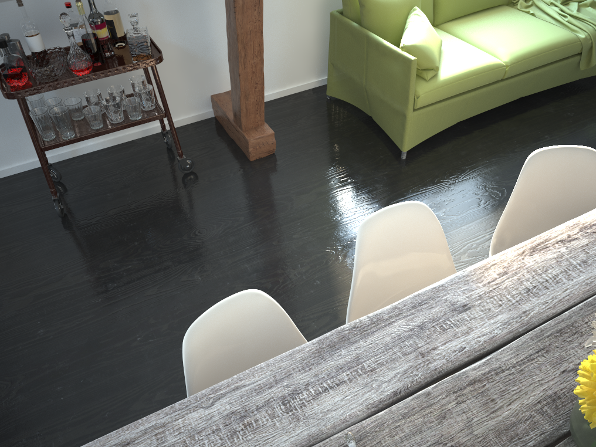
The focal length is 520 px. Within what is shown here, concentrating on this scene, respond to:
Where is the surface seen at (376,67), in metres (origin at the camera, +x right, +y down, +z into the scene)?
(0.46, -0.91, 3.04)

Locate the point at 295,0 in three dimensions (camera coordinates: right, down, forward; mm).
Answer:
(-17, -1430, 3342)

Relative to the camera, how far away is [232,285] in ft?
7.93

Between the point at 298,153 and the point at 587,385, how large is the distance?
2486mm

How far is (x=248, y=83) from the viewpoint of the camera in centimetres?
289

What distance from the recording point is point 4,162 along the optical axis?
3.08 m

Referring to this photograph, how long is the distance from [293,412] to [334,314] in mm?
1178

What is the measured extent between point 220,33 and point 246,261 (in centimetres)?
156

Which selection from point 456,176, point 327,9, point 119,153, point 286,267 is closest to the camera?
point 286,267

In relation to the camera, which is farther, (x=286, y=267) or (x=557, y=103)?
(x=557, y=103)

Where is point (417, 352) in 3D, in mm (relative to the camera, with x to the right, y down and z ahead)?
(276, 299, 1204)

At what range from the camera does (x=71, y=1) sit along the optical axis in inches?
108

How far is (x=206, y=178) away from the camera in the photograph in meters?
3.03

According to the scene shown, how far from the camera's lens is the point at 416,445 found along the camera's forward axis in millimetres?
1043

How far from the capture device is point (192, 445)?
1060 mm

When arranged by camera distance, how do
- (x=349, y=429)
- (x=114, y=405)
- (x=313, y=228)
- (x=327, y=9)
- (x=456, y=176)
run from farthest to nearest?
1. (x=327, y=9)
2. (x=456, y=176)
3. (x=313, y=228)
4. (x=114, y=405)
5. (x=349, y=429)

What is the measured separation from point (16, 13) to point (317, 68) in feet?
6.25

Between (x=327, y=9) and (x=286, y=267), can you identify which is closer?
(x=286, y=267)

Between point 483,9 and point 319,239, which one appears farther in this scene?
point 483,9

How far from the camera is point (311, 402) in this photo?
3.68ft

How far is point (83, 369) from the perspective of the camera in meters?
2.11

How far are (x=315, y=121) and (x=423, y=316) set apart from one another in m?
2.36

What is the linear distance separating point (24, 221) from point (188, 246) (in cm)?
96
